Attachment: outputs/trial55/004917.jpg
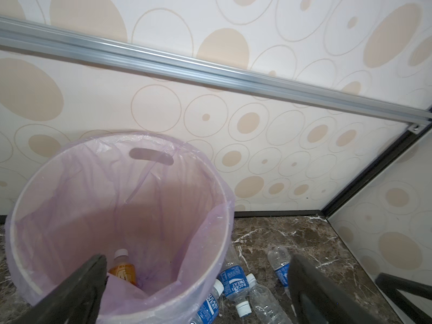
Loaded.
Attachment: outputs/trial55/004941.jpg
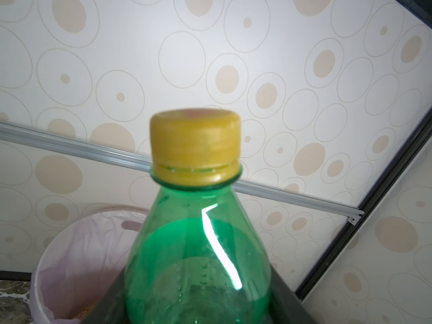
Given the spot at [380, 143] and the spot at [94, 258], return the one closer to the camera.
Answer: spot at [94, 258]
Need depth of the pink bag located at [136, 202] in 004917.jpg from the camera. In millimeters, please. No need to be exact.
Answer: 410
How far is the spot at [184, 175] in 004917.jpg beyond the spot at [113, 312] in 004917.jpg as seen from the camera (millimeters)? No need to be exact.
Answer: 217
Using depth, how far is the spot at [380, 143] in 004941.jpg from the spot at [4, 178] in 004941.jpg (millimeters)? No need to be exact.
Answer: 1073
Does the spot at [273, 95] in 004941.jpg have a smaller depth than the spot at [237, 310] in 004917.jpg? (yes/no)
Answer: no
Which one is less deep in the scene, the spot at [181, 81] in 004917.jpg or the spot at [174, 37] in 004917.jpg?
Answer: spot at [174, 37] in 004917.jpg
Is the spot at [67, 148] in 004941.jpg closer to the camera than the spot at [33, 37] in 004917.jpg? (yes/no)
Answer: no
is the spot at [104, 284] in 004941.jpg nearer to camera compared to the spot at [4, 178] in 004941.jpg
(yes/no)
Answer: no
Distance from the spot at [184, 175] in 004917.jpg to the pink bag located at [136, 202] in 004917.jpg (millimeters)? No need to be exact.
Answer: 147
